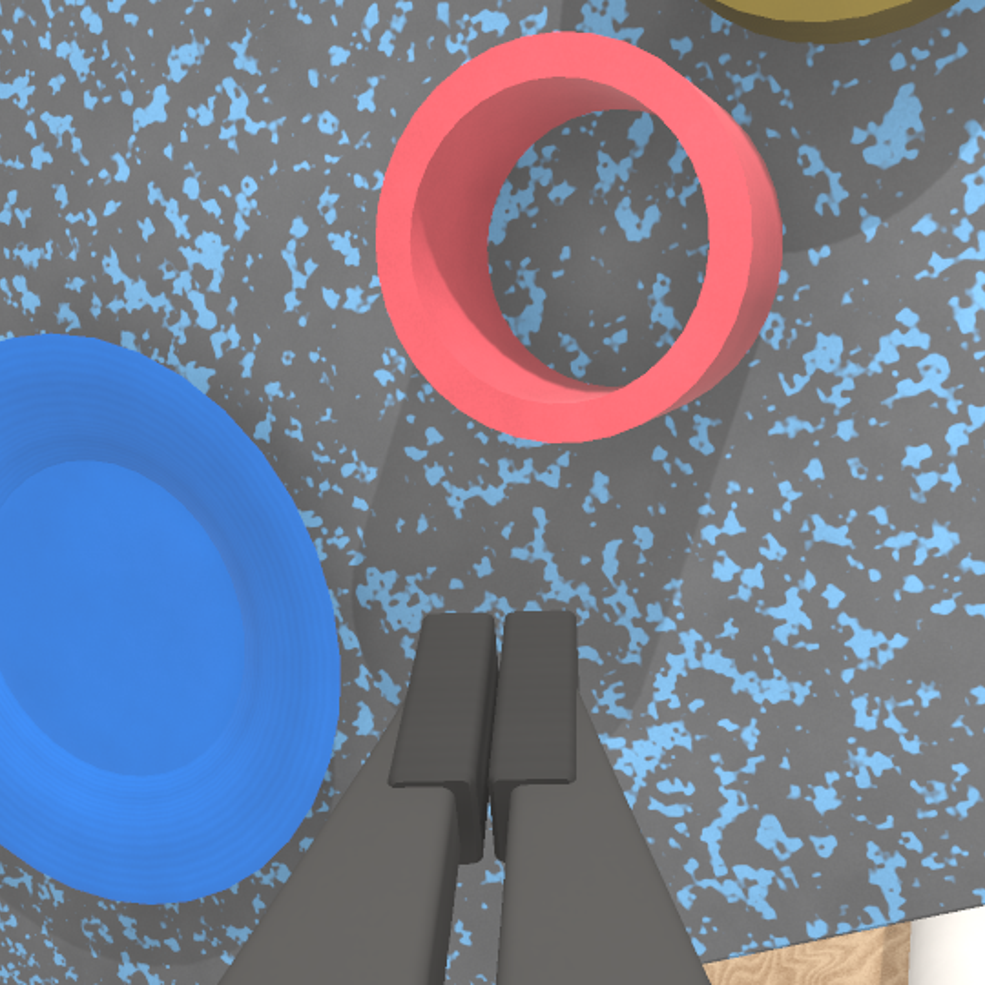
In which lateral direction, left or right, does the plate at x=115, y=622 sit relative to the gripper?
Left
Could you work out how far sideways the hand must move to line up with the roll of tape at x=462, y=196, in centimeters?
2.3 centimeters left
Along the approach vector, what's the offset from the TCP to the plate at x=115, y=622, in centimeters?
21.6 centimeters
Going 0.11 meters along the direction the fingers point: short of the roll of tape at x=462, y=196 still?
Yes
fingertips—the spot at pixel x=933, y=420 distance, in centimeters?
19.5 centimeters
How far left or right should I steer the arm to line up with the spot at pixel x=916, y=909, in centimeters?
10.6 centimeters right
